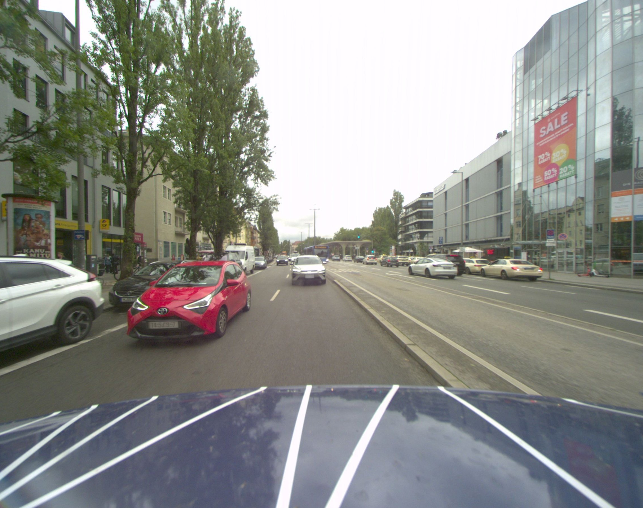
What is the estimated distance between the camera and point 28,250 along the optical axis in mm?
9778

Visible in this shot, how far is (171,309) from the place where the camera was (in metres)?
4.29

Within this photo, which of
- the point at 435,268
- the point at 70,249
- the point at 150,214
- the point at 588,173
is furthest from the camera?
the point at 150,214

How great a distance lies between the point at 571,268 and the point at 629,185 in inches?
345

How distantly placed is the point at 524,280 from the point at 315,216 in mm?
58217

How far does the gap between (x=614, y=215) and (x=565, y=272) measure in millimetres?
6009

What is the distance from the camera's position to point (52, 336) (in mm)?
4168

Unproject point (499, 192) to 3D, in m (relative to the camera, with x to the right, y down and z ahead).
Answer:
(30.12, -10.39, 45.48)

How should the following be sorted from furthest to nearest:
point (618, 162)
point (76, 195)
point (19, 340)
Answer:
point (618, 162)
point (76, 195)
point (19, 340)

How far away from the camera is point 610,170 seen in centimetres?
2042

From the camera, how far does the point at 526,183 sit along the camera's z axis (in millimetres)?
29919

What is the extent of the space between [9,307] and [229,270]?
3.54 m

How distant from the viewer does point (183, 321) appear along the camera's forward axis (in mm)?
4208

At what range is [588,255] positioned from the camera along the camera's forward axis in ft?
80.8

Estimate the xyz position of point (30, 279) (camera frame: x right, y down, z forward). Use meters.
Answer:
(-5.14, 0.45, 4.28)

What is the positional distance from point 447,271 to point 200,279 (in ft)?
48.1

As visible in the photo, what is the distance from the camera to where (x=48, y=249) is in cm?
1040

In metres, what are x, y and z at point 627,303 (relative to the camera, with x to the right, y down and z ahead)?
(10.37, 1.71, 9.26)

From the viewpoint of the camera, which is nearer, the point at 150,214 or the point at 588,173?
the point at 588,173

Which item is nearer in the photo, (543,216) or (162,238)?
(543,216)

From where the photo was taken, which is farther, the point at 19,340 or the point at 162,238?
the point at 162,238

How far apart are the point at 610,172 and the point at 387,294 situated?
76.6 ft

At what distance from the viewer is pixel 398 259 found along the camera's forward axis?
3527 centimetres
